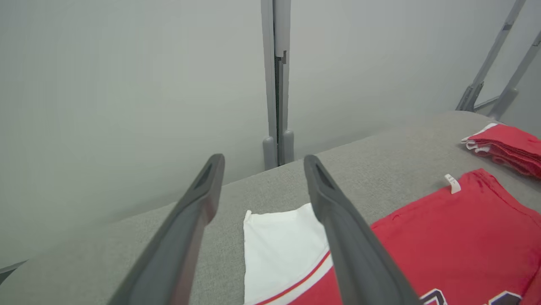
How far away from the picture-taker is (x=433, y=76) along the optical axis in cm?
83.5

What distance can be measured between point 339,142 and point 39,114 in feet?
2.897

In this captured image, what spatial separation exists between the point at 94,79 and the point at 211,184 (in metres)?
0.497

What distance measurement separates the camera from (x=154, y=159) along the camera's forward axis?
22.38 inches

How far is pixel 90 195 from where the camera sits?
55.1 cm

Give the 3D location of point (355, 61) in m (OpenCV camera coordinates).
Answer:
(0.270, -0.267, 0.647)

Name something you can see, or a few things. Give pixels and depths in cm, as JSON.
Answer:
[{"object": "grey table", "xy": [380, 161], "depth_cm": 40.3}, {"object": "garment", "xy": [456, 237], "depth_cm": 27.0}]

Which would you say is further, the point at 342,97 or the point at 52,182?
the point at 342,97

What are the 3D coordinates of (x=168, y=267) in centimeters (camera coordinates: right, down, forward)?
(-2.7, 3.3, 5.5)

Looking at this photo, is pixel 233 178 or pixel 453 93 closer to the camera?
pixel 233 178

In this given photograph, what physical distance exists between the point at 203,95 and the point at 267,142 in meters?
0.257

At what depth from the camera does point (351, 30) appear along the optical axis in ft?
1.903

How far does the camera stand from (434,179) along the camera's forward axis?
352 millimetres

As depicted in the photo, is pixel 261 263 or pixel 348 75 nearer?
pixel 261 263

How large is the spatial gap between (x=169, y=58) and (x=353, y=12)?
1.610 ft

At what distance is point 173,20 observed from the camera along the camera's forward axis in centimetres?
41.1

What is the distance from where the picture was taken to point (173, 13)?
15.94 inches

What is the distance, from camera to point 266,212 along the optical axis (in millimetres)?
333
